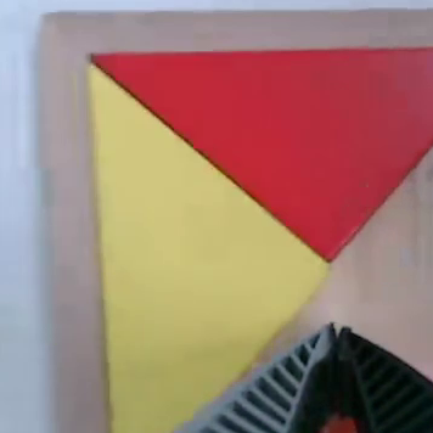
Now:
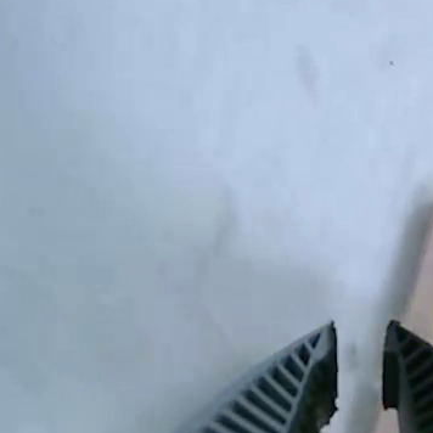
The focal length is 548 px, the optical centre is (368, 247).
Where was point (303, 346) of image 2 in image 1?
on the gripper
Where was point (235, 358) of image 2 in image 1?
out of view
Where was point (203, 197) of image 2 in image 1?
out of view
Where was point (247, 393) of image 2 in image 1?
on the gripper
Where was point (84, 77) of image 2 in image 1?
out of view
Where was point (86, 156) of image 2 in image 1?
out of view
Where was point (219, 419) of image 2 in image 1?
on the gripper
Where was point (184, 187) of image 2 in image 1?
out of view
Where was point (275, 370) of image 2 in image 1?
on the gripper
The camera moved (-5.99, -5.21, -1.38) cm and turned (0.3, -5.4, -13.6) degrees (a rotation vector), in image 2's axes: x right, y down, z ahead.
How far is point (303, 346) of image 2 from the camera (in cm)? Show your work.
In image 1: it moves with the camera, so can't triangulate
Depth by eye ≈ 11.7 cm
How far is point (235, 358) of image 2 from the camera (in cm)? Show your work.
In image 1: out of view, so can't triangulate
Depth by eye ≈ 14.3 cm
